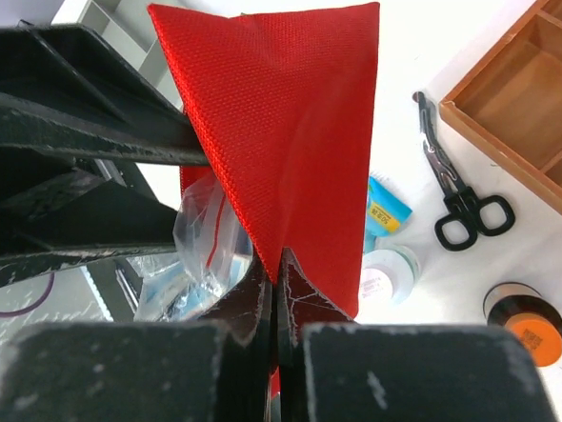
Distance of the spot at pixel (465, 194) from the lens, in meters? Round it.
0.32
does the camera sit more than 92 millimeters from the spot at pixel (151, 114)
Yep.
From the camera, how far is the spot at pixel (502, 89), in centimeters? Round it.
31
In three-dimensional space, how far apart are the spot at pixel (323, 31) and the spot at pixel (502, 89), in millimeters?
240
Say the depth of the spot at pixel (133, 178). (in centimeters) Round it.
50
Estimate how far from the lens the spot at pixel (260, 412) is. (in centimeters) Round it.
7
